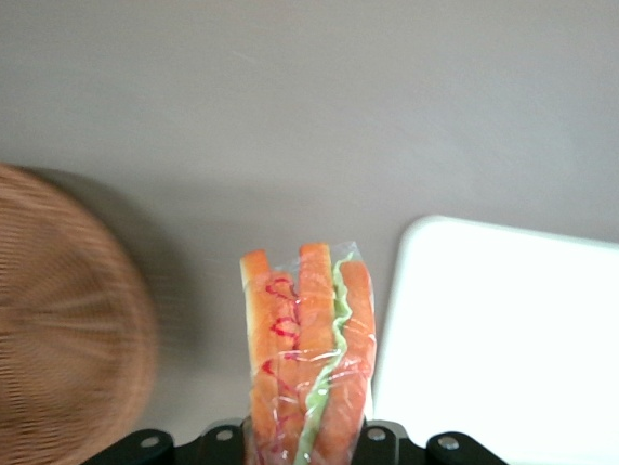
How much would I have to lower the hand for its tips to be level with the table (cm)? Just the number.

25.1

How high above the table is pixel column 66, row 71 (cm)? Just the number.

0.0

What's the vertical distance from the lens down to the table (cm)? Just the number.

39.9

